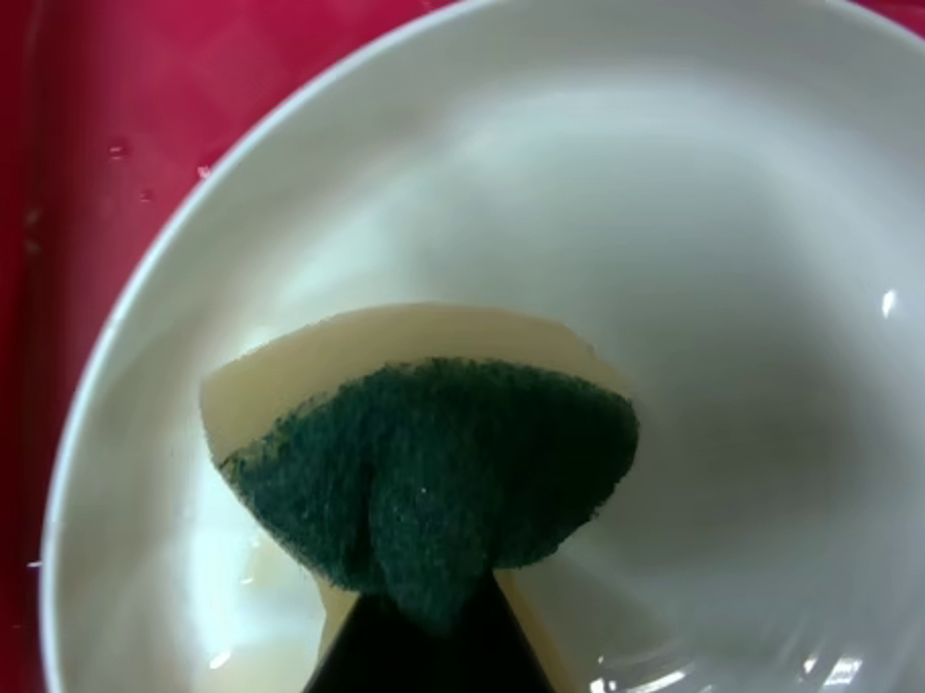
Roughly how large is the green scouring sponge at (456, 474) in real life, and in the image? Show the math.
Physical span: about 4.7 cm
Edges: (338, 316), (523, 564)
Span in pixels = sqrt((523 - 338)^2 + (564 - 316)^2) = 309 px
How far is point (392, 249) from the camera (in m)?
0.109
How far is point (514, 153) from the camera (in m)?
0.111
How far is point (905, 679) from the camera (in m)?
0.139
